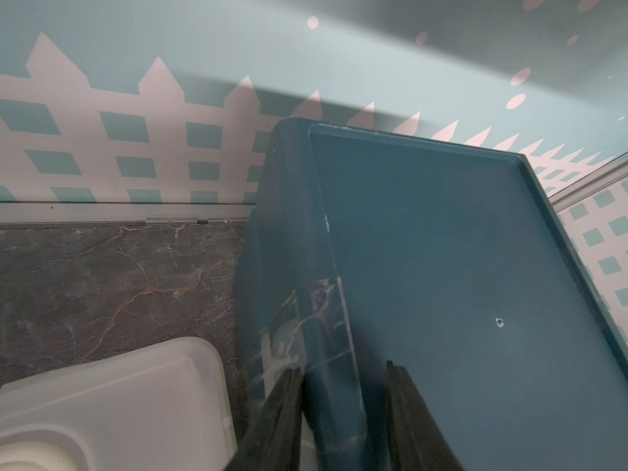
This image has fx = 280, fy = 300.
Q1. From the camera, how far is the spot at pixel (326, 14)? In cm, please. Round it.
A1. 20 cm

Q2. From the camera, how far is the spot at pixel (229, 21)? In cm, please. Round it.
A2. 20 cm

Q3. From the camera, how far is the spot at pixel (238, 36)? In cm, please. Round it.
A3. 21 cm

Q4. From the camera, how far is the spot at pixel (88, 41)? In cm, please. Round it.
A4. 20 cm

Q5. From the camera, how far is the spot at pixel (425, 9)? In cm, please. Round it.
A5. 21 cm

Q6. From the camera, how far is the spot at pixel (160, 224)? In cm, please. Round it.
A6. 32 cm

